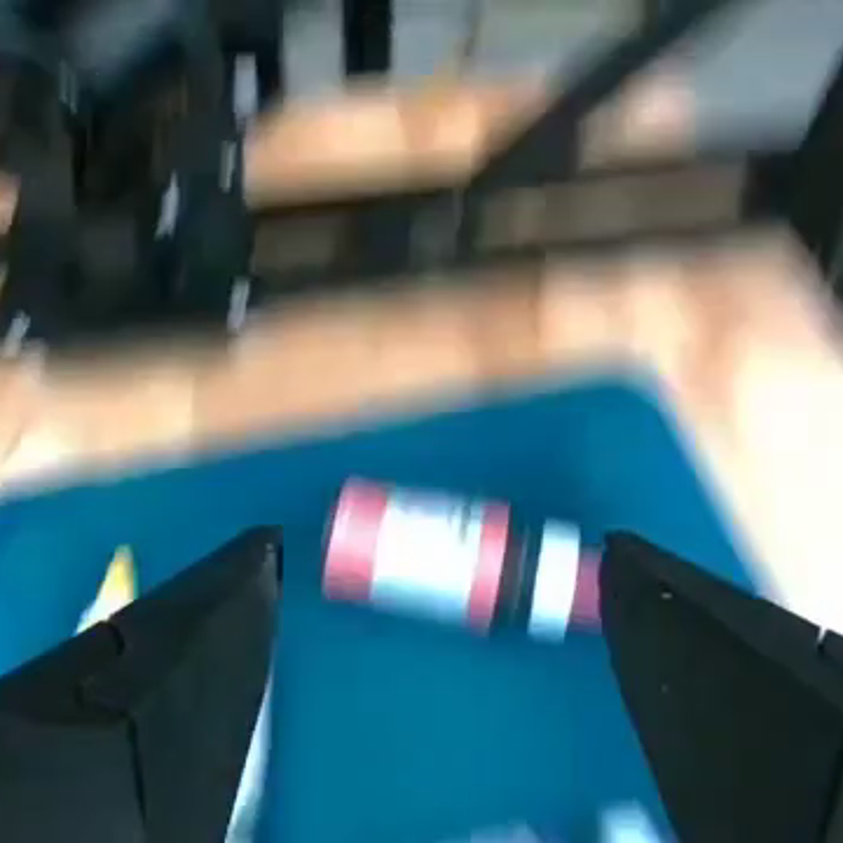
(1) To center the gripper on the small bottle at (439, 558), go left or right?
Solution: right
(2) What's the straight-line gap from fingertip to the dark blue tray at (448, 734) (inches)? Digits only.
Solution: 7.6
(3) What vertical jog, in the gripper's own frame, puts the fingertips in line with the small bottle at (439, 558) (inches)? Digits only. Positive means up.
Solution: -3.2
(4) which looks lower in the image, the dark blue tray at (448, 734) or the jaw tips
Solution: The dark blue tray at (448, 734).
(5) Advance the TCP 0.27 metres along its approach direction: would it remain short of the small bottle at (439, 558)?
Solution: No.
